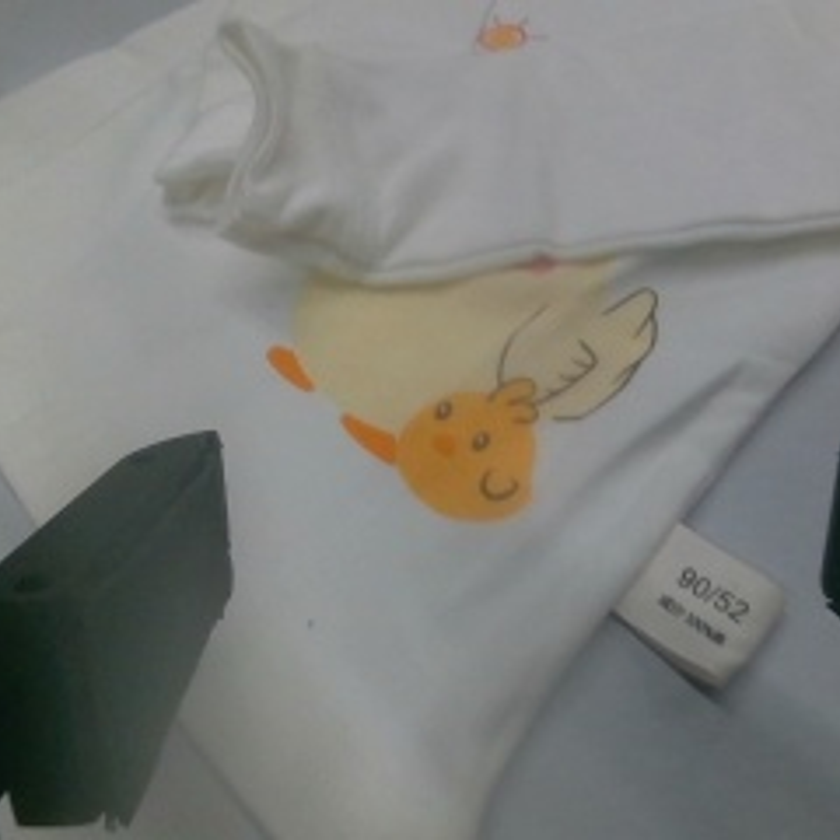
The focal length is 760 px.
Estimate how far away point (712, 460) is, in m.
0.152
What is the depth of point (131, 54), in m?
0.277
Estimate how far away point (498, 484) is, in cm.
15.6
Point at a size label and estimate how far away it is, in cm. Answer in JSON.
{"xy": [698, 617], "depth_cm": 13.5}
